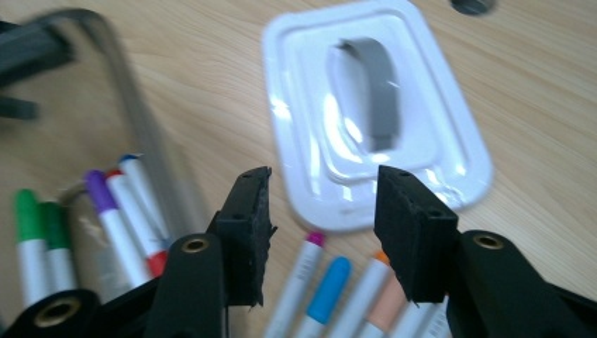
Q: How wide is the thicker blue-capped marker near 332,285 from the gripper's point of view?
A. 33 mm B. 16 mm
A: B.
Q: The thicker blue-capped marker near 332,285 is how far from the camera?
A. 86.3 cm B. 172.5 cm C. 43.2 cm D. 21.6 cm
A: D.
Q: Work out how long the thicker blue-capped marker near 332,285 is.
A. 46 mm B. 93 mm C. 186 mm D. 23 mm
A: A.
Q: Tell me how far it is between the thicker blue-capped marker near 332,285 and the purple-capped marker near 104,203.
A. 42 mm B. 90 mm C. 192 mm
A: C.
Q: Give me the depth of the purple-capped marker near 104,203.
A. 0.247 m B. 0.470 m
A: A.
